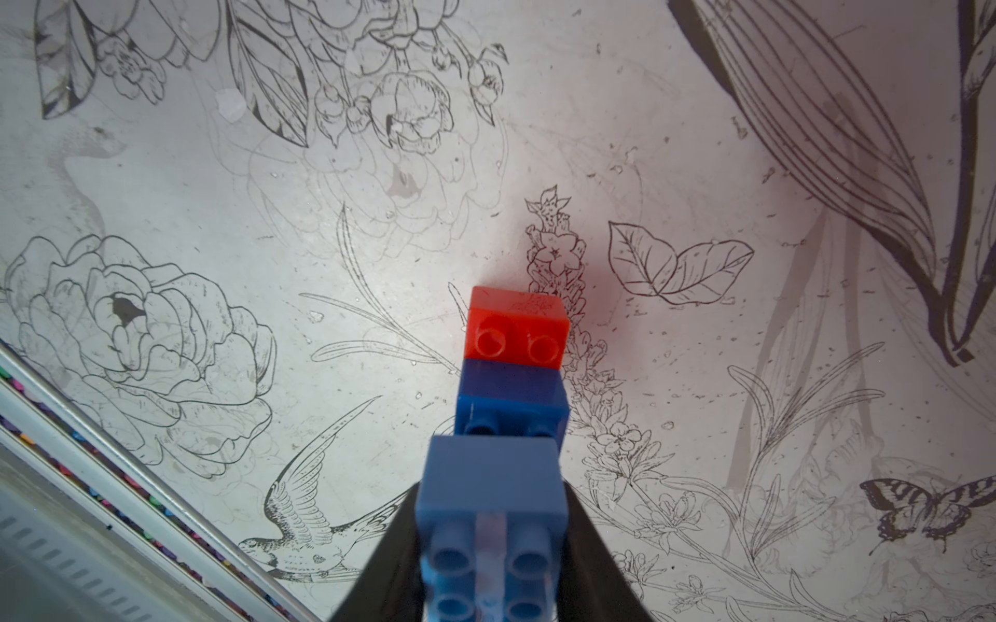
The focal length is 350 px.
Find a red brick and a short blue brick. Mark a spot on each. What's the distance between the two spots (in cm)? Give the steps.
Red brick: pixel (517, 327), depth ≈ 10.8 cm
Short blue brick: pixel (490, 485), depth ≈ 7.6 cm
Gap across the image ≈ 3.1 cm
Depth gap = 10.8 - 7.6 = 3.2 cm
Distance = √(gap across the image² + depth gap²) = √(3.1² + 3.2²) = 4.5 cm
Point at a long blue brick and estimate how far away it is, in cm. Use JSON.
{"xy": [513, 402], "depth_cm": 9.7}
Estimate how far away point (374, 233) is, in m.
0.156
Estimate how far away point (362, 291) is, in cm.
16.7
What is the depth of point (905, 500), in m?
0.210
